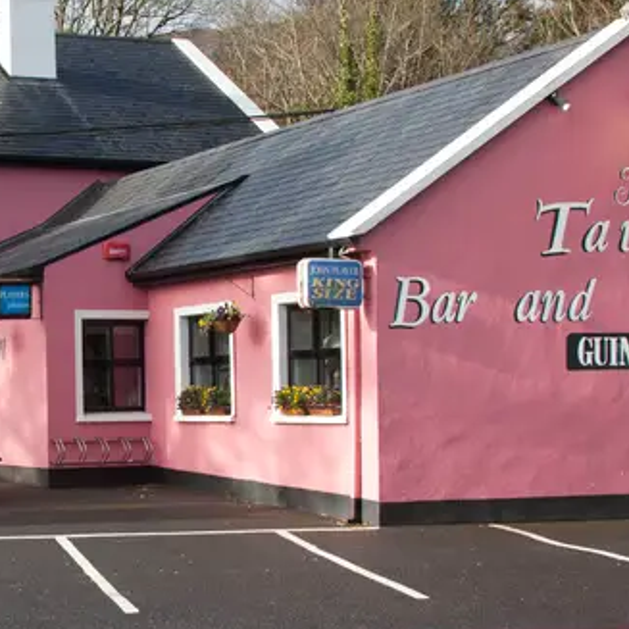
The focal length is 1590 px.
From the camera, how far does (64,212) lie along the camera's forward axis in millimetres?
28656

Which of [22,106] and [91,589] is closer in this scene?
[91,589]

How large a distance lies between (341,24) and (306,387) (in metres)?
24.0

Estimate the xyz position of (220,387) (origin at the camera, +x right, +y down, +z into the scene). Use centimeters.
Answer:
(-119, 92, 1996)

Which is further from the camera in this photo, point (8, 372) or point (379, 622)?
point (8, 372)

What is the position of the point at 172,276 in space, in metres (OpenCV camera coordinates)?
(-1.82, -0.49, 20.37)

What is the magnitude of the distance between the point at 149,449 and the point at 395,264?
6.63 meters

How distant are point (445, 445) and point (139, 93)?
693 inches

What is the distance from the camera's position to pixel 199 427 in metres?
20.2

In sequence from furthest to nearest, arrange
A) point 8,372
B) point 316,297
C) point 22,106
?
point 22,106 → point 8,372 → point 316,297

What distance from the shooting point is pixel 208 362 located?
66.8 feet

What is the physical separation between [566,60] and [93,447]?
27.2ft

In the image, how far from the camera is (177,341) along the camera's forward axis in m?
20.6

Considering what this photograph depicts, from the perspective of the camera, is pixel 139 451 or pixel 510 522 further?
pixel 139 451

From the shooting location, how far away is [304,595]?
1167 cm

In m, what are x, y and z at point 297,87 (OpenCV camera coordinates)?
(-0.48, -6.16, 43.76)

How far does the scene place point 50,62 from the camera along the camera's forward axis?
3196 cm

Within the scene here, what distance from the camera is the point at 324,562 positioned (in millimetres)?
13433

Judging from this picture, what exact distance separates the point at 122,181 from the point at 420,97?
9446 millimetres

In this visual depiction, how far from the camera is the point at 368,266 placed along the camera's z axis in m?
16.2

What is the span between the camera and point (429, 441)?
1626 cm

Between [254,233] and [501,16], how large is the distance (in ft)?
87.4

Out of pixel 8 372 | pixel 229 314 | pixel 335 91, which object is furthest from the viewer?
pixel 335 91
